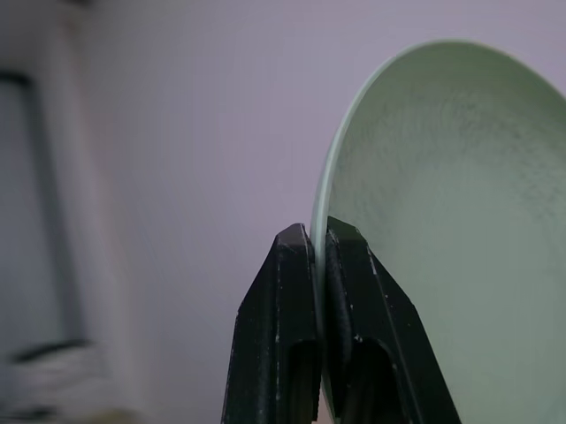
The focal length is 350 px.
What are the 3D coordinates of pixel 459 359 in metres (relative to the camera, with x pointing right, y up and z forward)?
(0.066, -0.054, 0.127)

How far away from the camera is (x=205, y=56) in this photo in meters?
0.857

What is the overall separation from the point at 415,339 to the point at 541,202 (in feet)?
0.462

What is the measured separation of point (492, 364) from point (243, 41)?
0.847 metres

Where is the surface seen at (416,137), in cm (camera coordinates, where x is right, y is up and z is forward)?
(5.2, 2.8, 13.2)

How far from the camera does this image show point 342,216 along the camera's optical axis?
0.361ft

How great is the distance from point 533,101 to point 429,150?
62 mm

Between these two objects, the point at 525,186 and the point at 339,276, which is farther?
the point at 525,186

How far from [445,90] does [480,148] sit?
1.27 inches

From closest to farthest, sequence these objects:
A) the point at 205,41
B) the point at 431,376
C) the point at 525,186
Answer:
the point at 431,376 → the point at 525,186 → the point at 205,41

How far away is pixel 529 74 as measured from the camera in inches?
5.68

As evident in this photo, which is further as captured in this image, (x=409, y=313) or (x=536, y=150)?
(x=536, y=150)

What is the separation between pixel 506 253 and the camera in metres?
0.147

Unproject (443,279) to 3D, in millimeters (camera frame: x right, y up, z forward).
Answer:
(61, -25, 128)

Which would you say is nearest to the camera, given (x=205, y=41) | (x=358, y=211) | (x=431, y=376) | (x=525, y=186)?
(x=431, y=376)

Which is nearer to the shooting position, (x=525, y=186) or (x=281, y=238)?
(x=281, y=238)

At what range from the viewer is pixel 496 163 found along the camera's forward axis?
153 millimetres

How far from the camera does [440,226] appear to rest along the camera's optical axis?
0.434 feet

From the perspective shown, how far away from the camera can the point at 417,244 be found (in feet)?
0.414

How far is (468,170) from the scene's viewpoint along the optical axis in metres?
0.145

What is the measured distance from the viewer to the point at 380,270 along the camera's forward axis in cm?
7.1

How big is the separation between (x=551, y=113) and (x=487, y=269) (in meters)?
0.078
